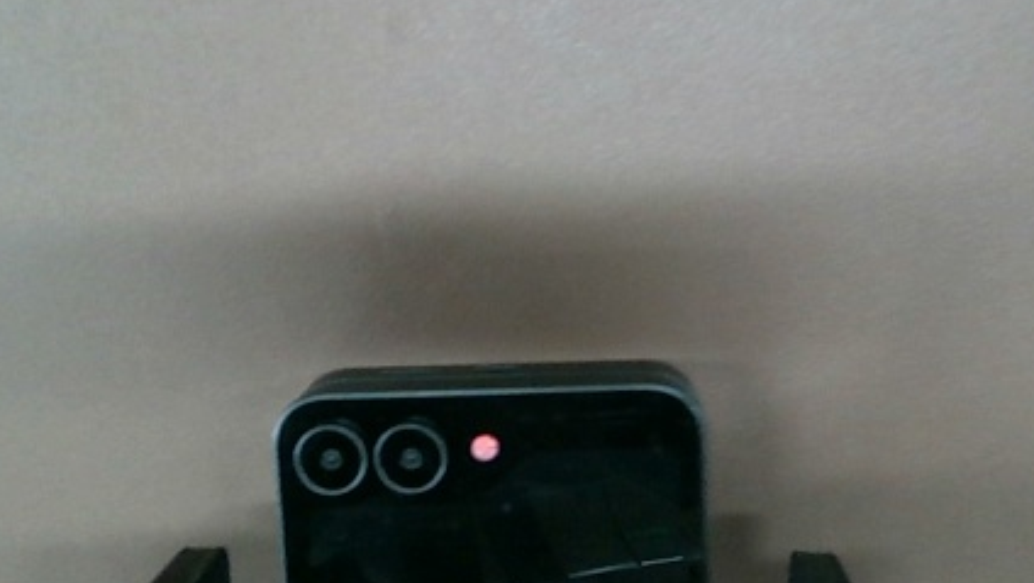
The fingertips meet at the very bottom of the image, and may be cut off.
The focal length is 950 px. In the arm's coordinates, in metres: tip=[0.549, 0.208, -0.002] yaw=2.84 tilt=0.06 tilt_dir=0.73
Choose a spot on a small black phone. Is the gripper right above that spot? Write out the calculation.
Small black phone: at (496, 523)
Spot straight below the gripper: (511, 572)
Gap right in the picture ≈ -0.002 m
Gap up in the picture ≈ 0.012 m
Picture right, in the arm's axes = (cos(yaw), sin(yaw)) = (cos(2.84), sin(2.84)) = (-0.955, 0.297)
Picture up, in the arm's axes = (-sin(yaw), cos(yaw)) = (-0.297, -0.955)
Move = gap right × picture right + gap up × picture up = -0.002 × (-0.955, 0.297) + 0.012 × (-0.297, -0.955) = (-0.002, -0.012) m
Target = tip + move = (0.549, 0.208) + (-0.002, -0.012) = (0.547, 0.196) m
Distance to move = √((-0.002)² + (-0.012)²) = 0.012 m
Lined up (within 0.02 m)? 0.012 < 0.02, so yes
